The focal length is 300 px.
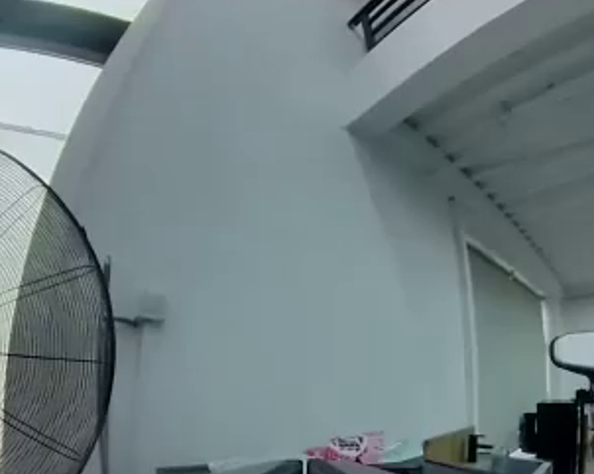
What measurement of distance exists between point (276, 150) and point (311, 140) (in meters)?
0.263

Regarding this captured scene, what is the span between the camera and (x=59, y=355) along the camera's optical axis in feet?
2.117

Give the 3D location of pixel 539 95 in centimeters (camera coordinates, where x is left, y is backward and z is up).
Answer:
(-156.3, -164.0, 103.0)

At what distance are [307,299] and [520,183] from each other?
8.337 feet

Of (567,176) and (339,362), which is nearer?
(339,362)

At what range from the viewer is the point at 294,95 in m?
1.626

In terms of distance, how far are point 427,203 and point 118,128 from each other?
196.9cm

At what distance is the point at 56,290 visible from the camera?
0.705 metres

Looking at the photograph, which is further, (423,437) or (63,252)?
(423,437)

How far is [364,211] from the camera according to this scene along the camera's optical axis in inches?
64.63

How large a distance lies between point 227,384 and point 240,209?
65.7 centimetres

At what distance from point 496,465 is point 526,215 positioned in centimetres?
263.6

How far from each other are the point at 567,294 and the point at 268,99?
5807 millimetres

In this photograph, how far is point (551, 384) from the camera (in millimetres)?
3631

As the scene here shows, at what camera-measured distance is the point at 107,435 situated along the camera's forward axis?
0.604 meters

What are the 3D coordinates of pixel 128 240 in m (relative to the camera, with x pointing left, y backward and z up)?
(0.531, -0.887, 0.006)

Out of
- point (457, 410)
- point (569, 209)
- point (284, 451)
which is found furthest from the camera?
point (569, 209)

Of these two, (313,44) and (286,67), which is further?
(313,44)

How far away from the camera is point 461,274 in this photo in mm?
2158

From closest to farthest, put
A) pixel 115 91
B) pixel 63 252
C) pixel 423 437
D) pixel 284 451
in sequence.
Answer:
1. pixel 63 252
2. pixel 284 451
3. pixel 115 91
4. pixel 423 437

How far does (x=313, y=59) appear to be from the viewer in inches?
74.30

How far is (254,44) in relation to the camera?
161.0 cm

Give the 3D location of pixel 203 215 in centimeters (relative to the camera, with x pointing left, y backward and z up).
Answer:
(33.5, -107.0, 8.5)
